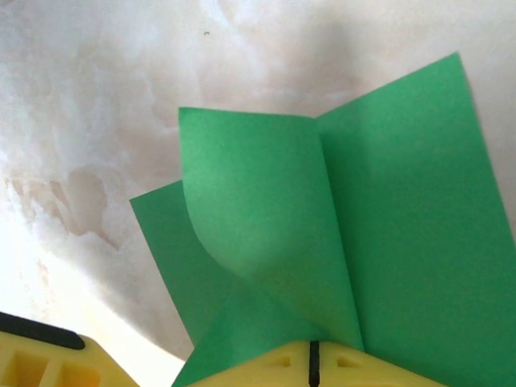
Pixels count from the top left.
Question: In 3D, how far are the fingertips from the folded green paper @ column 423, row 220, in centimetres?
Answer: 4.5 cm

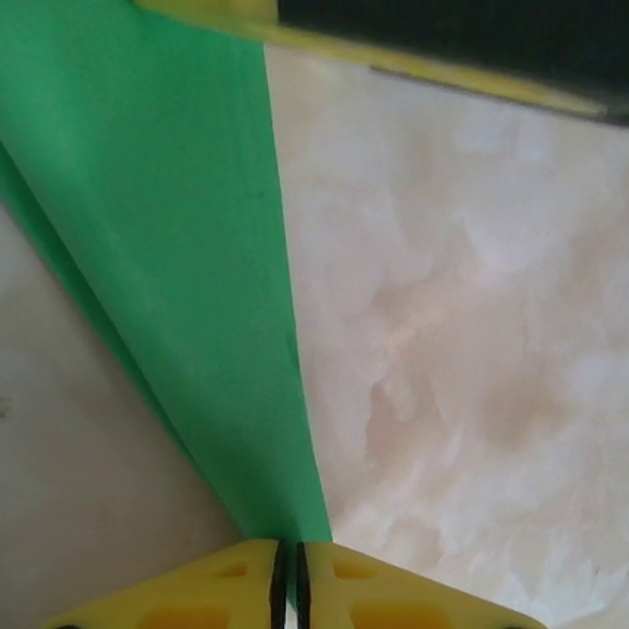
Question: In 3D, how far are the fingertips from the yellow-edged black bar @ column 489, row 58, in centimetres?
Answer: 7.7 cm

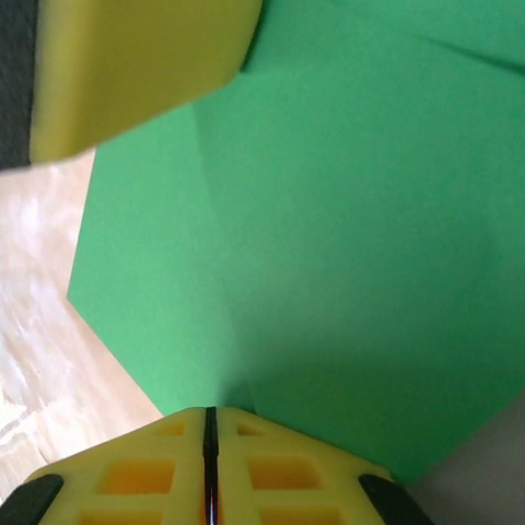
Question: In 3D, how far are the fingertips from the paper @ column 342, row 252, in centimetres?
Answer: 5.0 cm

